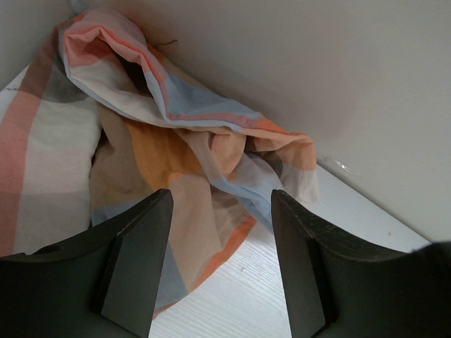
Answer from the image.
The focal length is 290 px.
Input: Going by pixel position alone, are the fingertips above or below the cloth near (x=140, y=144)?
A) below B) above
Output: A
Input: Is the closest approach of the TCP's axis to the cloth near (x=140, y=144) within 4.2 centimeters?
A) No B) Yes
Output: A
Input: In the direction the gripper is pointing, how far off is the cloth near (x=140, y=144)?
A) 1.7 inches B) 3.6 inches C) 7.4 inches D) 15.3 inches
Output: B
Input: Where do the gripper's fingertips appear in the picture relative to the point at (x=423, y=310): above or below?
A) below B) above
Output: B
